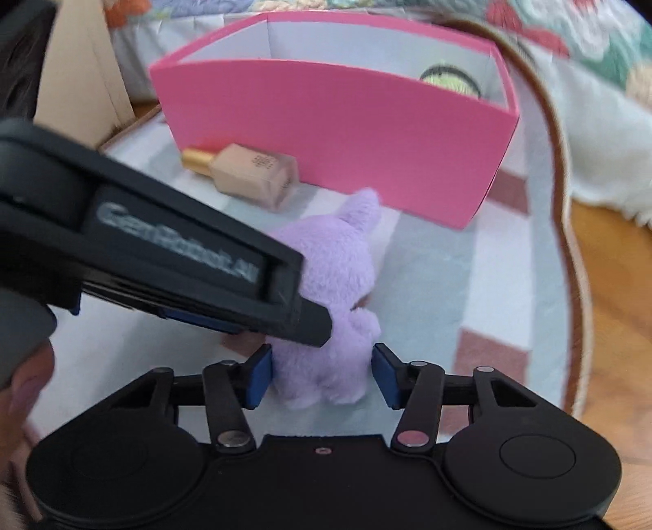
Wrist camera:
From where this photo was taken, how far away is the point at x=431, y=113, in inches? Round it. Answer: Maybe 6 in.
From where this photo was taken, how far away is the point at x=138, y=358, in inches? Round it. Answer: Maybe 6 in.
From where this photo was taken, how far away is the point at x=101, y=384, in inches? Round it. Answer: Maybe 6 in.
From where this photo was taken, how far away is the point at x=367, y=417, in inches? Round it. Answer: Maybe 6 in.
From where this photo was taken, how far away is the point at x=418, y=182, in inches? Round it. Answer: Maybe 8 in.
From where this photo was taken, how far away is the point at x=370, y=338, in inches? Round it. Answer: Maybe 5 in.
